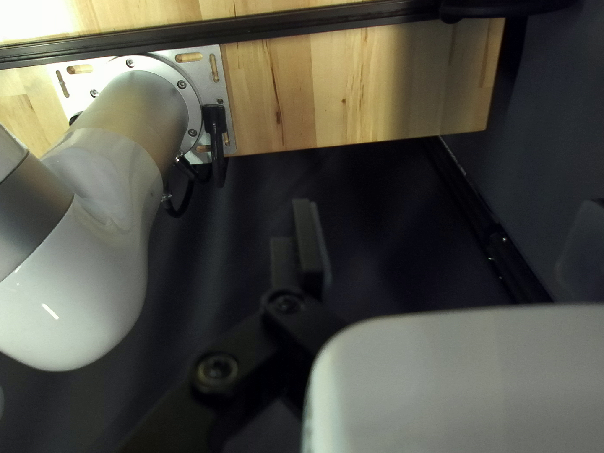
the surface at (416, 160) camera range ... 88.0 centimeters.
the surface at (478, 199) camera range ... 72.8 centimeters.
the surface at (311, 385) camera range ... 7.5 centimeters.
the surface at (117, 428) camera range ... 52.1 centimeters.
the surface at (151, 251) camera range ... 74.2 centimeters.
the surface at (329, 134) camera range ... 52.2 centimeters.
